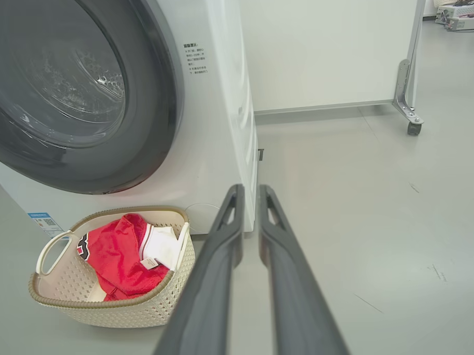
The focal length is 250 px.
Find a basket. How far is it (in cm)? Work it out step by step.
Position in the image: (65, 288)
Edges: (111, 210), (111, 327)
Apparent size = 327 - 210 = 117 px
Actual size ≈ 24.1 cm
Distance = focal length × actual size / apparent size = 250 × 24.1 / 117 = 51.5 cm
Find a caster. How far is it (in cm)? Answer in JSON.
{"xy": [414, 126], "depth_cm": 86.6}
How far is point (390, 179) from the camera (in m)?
0.727
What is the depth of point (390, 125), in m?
0.967
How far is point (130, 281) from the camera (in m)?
0.506
